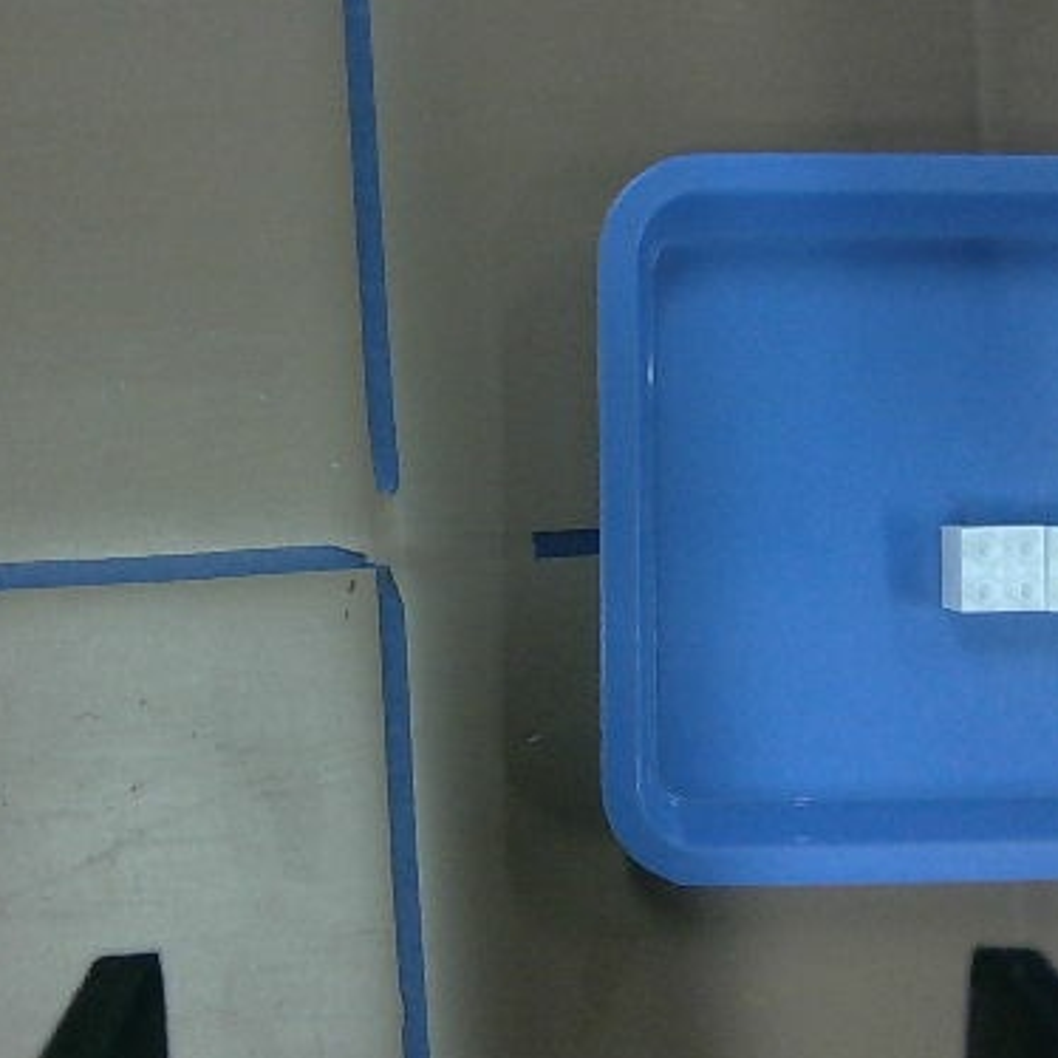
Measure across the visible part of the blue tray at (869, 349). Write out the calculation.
Physical size ≈ 26.4 cm
Opposite edges: (984, 157), (984, 878)
Size in pixels = 878 − 157 = 721 px
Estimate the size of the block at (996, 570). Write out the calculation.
Physical size ≈ 3.7 cm
Opposite edges: (943, 570), (1045, 570)
Size in pixels = 1045 − 943 = 102 px
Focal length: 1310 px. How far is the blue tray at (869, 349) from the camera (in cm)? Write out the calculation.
Distance = focal length × physical size / size in pixels = 1310 × 26.4 / 721 = 48.0 cm
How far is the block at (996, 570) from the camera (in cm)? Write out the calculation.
Distance = focal length × physical size / size in pixels = 1310 × 3.7 / 102 = 47.5 cm
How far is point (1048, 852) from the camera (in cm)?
48.2
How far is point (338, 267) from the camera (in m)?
0.50
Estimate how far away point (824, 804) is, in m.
0.51
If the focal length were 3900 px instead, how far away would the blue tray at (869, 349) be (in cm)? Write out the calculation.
Distance = focal length × physical size / size in pixels = 3900 × 26.4 / 721 = 142.8 cm
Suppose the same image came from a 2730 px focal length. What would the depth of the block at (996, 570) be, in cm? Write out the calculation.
Distance = focal length × physical size / size in pixels = 2730 × 3.7 / 102 = 99.0 cm
